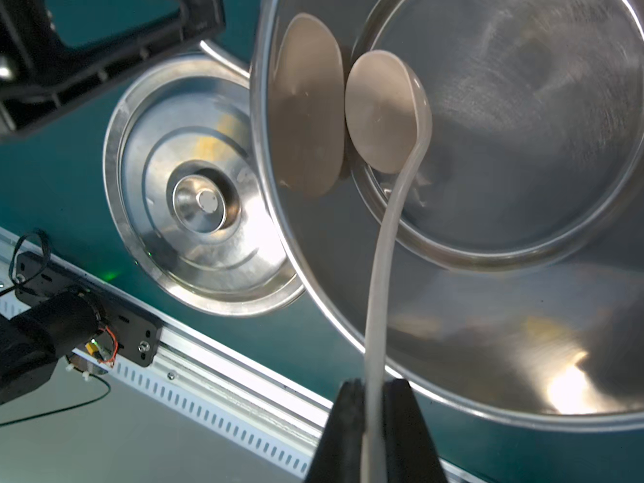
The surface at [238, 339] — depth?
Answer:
Roughly 41.8cm.
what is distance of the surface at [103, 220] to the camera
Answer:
Roughly 41.8cm.
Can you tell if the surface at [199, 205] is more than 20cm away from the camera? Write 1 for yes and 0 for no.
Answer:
1
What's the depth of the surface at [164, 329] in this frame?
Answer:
Roughly 44.4cm.
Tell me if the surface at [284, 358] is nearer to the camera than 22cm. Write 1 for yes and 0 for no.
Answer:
0
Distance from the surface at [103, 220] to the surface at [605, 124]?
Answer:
Roughly 52.2cm.
